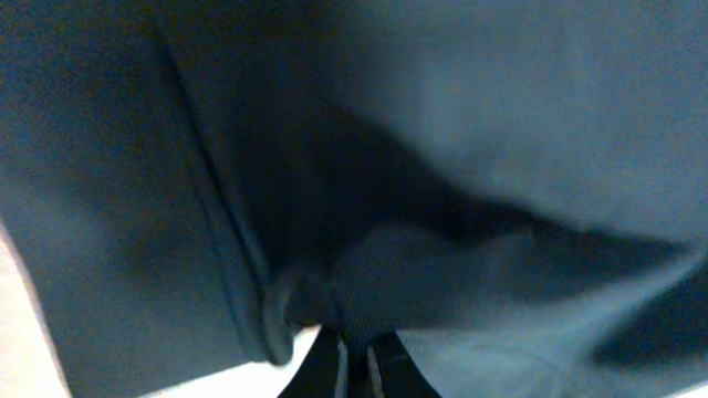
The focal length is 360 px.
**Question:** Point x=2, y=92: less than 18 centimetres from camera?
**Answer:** yes

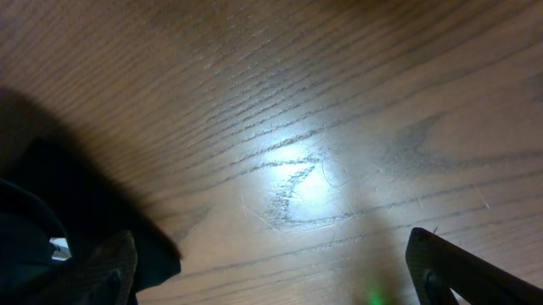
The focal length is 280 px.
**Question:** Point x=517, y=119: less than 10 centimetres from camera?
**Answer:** no

